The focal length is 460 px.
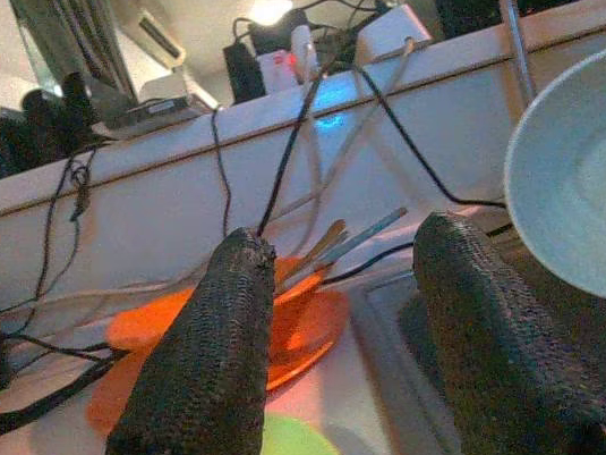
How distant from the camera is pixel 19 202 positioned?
0.54m

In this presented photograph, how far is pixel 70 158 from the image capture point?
52.9cm

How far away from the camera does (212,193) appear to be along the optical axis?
0.55 m

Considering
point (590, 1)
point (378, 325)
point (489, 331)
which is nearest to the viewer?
point (489, 331)

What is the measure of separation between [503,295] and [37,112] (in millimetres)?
670

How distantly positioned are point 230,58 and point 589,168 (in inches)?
17.28

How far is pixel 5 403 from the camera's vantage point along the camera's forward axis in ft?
1.59

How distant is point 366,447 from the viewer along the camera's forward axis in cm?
22.7

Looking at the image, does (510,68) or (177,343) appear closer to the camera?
(177,343)

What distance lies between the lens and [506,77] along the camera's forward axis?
53.4cm

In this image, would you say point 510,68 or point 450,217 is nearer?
point 450,217

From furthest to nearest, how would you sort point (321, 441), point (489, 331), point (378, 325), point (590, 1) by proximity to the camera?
point (590, 1), point (378, 325), point (321, 441), point (489, 331)

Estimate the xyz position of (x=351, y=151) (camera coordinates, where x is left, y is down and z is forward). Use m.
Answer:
(-0.059, -0.091, 0.550)

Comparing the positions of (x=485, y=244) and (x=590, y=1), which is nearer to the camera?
(x=485, y=244)

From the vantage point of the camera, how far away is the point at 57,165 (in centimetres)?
52.9

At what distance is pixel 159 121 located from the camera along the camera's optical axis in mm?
509

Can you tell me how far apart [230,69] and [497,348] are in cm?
58.7

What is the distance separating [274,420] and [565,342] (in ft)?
0.69

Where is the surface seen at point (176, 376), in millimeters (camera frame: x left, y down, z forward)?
(17, 20, 62)

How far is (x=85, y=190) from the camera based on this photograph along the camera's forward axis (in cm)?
51.5

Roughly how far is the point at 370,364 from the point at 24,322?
468 millimetres

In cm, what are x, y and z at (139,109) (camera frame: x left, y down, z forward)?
(17.7, -12.7, 49.5)

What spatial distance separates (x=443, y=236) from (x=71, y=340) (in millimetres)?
586
